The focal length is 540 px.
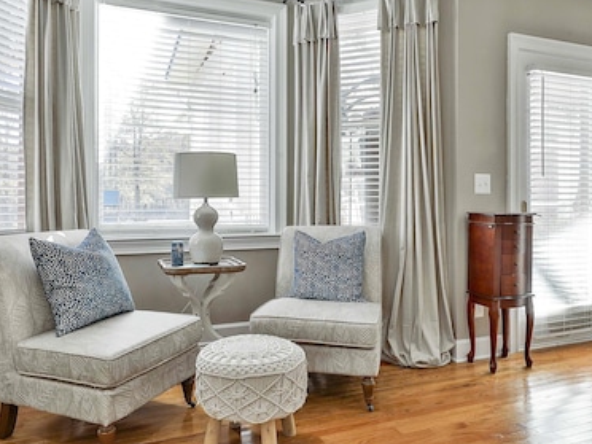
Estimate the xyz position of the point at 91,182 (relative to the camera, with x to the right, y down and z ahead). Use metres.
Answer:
(-1.30, -0.26, 3.44)

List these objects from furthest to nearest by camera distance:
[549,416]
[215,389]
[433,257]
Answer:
[433,257] → [549,416] → [215,389]

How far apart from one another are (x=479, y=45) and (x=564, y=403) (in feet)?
7.26

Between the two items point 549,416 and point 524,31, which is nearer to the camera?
point 549,416

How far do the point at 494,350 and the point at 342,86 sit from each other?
2026 millimetres

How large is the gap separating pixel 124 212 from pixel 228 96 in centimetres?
110

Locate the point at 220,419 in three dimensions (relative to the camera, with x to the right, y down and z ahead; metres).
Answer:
(-0.31, 0.79, 2.23)

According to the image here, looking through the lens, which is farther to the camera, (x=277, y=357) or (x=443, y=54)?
(x=443, y=54)

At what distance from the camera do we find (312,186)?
3.79 m

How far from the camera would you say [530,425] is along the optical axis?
8.50ft

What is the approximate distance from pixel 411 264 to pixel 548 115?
1.47 metres

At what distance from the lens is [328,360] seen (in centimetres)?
284

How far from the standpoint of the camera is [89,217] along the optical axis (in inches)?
135

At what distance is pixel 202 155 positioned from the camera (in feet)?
10.2

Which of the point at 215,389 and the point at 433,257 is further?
the point at 433,257

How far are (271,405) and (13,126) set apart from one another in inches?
84.6

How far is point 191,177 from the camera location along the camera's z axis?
3.09 metres

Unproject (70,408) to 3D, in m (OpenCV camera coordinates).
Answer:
(-0.94, 0.77, 2.29)

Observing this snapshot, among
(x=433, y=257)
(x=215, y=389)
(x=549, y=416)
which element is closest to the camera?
(x=215, y=389)

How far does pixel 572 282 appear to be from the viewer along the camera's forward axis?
3.94m

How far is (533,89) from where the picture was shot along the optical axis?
370 cm

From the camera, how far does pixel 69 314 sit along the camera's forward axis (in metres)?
2.45

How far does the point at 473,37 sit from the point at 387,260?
1.58 meters
